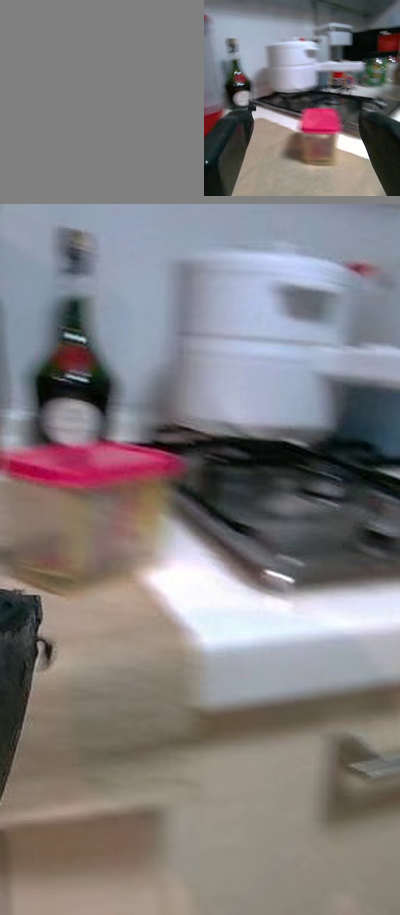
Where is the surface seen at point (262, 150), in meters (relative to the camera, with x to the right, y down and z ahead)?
(-0.078, 0.103, 0.323)

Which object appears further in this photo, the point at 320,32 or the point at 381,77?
the point at 320,32

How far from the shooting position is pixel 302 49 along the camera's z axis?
558mm

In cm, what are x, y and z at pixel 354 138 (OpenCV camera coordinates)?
(11.1, 8.6, 35.6)

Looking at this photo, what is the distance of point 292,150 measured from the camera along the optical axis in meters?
0.317

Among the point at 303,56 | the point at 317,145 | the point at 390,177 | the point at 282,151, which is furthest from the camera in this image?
the point at 303,56

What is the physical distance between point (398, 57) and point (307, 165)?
2.604 feet

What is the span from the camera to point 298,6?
856 millimetres

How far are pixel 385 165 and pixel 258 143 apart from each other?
1.017 feet

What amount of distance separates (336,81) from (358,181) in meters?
0.603

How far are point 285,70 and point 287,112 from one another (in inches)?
5.98

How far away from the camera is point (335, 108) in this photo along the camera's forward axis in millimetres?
516

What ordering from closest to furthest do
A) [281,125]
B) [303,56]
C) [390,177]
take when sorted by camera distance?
[390,177] → [281,125] → [303,56]

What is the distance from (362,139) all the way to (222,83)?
63.0 cm

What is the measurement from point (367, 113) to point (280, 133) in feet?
1.035

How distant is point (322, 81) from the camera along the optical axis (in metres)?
0.787

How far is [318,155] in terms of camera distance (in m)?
0.275

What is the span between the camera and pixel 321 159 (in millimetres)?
278

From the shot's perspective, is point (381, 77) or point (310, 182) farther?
point (381, 77)

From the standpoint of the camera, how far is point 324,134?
0.855 ft

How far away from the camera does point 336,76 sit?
0.799 metres

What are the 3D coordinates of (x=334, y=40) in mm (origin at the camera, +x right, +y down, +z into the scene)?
(178, -318, 923)

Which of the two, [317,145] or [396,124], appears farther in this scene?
[317,145]
